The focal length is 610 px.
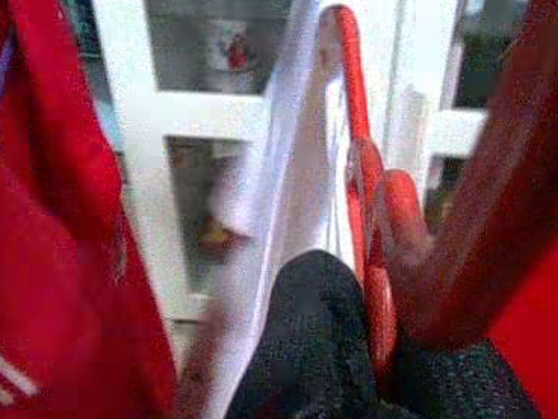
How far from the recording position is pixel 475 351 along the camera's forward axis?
6.4 cm

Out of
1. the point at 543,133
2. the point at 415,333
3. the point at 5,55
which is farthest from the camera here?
the point at 5,55

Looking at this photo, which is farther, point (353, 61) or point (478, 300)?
point (353, 61)

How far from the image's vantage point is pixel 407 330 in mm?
61

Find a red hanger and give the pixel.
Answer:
(357, 148)

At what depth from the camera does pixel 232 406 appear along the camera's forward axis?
0.067m

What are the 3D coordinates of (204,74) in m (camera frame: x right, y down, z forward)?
(-0.101, -0.186, 0.866)

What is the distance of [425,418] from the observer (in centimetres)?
6.0

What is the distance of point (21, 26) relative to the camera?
330mm

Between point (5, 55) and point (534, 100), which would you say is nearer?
point (534, 100)

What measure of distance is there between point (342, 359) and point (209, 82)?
83.5 centimetres

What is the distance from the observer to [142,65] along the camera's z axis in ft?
2.697

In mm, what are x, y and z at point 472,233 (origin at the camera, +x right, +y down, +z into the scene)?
(17, 2, 53)

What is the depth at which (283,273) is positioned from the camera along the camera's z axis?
8.4 cm

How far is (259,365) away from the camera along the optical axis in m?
0.068

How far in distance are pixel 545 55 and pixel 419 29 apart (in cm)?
71.5

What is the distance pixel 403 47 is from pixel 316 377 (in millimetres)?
705

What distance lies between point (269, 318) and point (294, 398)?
0.60 inches
